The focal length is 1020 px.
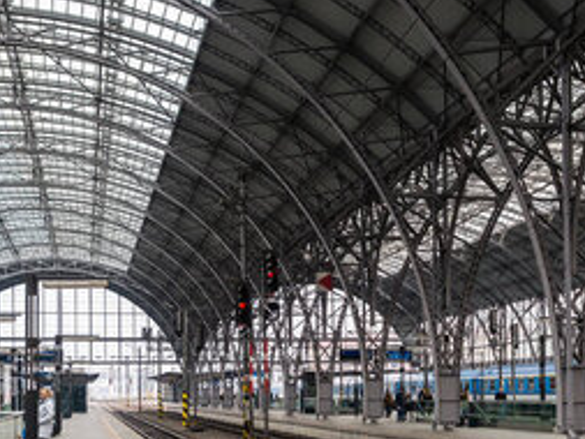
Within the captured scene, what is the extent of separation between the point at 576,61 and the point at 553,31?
1.23 m

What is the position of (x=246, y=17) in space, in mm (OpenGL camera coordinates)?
(-1539, 6718, -34713)

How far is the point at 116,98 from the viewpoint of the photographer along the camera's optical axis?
47.5 m

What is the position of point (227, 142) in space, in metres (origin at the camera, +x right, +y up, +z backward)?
(-3.13, 3.71, -49.86)

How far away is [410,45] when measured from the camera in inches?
1266

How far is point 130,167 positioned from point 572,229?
142ft

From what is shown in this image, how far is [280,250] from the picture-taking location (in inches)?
2371

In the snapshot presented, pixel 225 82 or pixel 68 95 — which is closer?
pixel 225 82

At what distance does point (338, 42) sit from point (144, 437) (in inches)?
822

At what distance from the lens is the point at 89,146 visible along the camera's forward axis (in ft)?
212

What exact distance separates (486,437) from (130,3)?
21.6 m

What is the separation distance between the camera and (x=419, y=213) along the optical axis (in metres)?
39.4

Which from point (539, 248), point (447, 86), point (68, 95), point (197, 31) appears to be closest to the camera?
point (539, 248)

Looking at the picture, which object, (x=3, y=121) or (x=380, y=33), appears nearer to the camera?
(x=380, y=33)

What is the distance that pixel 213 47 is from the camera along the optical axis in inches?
1574

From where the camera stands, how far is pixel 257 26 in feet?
115

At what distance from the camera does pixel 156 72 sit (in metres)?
46.8

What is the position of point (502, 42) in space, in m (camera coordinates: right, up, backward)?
(5.61, 4.69, -27.58)

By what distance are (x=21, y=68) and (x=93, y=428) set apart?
19582mm

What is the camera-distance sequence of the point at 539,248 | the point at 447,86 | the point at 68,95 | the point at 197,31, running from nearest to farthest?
the point at 539,248, the point at 447,86, the point at 197,31, the point at 68,95

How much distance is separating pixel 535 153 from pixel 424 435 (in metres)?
11.7

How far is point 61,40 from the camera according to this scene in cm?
4519
